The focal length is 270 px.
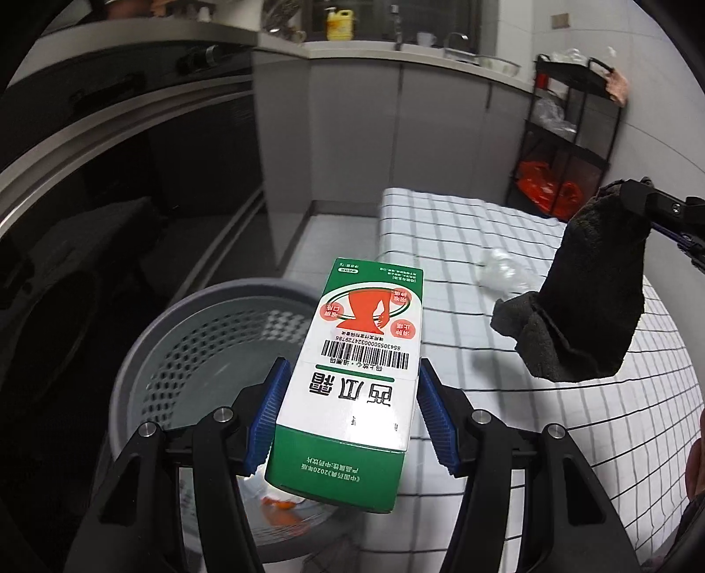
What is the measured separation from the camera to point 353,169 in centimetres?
107.6

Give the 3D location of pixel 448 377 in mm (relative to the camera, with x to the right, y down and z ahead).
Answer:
(87, 74, 228)

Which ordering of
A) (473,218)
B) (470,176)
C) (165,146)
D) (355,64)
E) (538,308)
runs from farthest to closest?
(470,176) > (355,64) > (473,218) > (165,146) > (538,308)

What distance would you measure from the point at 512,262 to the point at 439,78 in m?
0.910

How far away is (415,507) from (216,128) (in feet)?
1.921

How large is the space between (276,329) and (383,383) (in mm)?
231

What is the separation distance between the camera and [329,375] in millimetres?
104

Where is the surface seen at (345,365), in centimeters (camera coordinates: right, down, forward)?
(-0.3, 2.8, 10.7)

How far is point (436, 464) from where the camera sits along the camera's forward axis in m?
0.172

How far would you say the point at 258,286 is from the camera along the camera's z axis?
272mm

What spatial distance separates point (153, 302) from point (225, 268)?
0.716 ft

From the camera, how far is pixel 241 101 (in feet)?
1.384

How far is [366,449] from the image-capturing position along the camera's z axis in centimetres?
8.4

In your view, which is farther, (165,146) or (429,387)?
(165,146)

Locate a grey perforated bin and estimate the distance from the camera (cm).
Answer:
(193,352), 28.0 cm

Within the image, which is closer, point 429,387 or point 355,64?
point 429,387

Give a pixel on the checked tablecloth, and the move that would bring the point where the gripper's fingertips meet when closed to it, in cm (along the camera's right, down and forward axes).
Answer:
[463,246], offset (16.4, -10.7, 24.4)

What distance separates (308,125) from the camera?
0.924m

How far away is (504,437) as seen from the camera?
0.207ft
